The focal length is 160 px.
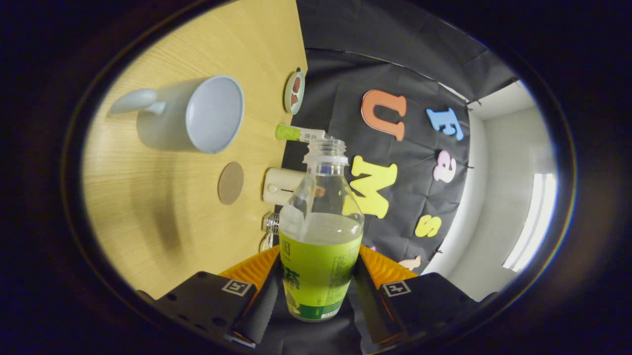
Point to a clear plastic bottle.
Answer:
[321,231]

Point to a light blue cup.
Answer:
(192, 114)

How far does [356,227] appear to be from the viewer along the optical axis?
95mm

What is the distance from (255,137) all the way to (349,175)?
57.2cm

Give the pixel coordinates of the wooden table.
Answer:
(162, 206)

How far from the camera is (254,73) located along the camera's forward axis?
241mm

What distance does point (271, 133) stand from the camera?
489 mm

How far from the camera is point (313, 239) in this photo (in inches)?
3.38

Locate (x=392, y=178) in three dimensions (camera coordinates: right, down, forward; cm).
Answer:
(41.9, -1.3, 86.5)

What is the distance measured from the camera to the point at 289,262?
9.3 cm

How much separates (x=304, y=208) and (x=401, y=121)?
95.3cm

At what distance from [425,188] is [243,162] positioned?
3.414ft

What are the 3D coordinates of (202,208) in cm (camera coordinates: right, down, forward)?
(-20.4, 5.5, 21.6)

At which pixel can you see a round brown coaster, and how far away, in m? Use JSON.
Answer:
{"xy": [231, 182], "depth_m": 0.309}

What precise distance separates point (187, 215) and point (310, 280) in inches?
8.48

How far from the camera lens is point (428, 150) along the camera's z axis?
84.1cm

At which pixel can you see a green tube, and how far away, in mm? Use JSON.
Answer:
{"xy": [298, 133], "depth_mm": 517}

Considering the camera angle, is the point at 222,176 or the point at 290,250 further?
the point at 222,176

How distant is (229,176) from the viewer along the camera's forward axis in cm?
29.4

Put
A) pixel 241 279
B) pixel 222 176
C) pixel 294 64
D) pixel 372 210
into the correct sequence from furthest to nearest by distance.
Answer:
pixel 372 210, pixel 294 64, pixel 222 176, pixel 241 279

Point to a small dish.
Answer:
[295,91]

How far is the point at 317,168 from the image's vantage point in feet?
0.332

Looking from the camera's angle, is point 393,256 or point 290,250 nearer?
point 290,250
